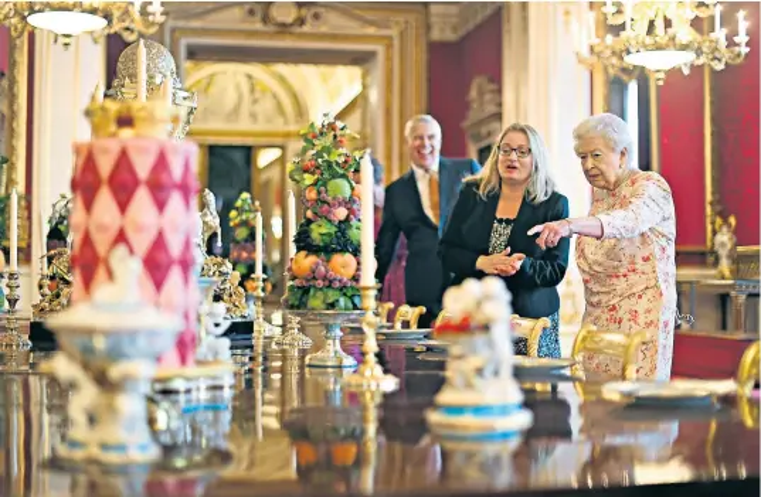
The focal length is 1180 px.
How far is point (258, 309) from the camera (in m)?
3.818
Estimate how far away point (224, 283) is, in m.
3.404
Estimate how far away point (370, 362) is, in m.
2.062
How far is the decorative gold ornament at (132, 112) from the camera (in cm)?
147.7
